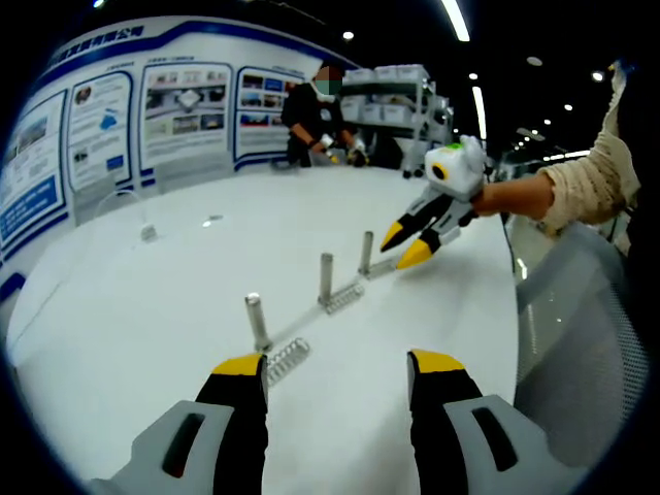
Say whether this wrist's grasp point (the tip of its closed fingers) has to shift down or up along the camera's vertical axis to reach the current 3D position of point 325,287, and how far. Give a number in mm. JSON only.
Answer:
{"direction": "up", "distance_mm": 23}

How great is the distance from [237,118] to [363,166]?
55.69 inches

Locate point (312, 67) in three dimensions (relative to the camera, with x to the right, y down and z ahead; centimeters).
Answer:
(-26.0, -241.7, 210.3)

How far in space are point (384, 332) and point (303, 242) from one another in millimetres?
213

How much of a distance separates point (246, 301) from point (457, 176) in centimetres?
25.9

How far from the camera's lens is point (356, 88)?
2245mm

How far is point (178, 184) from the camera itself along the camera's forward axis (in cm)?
79.9

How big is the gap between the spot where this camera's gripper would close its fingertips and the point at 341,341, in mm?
77

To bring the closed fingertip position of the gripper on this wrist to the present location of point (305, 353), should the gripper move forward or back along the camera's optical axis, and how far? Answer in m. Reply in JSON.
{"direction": "forward", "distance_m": 0.058}

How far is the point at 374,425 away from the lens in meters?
0.117

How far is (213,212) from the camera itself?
487mm

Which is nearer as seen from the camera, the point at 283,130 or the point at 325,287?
the point at 325,287

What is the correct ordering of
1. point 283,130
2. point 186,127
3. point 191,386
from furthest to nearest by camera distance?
point 283,130 > point 186,127 > point 191,386

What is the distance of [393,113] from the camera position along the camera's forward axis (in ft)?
6.961

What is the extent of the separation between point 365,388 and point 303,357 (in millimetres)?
59

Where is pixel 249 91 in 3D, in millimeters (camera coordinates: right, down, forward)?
(-878, -1689, 1716)

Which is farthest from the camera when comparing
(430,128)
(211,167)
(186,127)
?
(430,128)

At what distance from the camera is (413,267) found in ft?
1.029

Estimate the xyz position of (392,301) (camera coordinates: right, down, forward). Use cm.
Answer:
(6.9, 5.7, 24.3)

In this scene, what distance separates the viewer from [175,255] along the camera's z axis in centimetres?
29.9

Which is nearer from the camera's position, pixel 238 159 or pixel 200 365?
pixel 200 365

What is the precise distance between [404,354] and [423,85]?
2637 millimetres

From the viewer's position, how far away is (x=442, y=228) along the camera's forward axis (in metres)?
0.256

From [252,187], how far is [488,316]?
80.7 cm

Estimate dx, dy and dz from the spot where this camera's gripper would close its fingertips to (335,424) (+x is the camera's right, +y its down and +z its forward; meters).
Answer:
(-0.002, 0.061, 0.003)

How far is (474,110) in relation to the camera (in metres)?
3.654

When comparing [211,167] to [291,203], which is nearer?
[291,203]
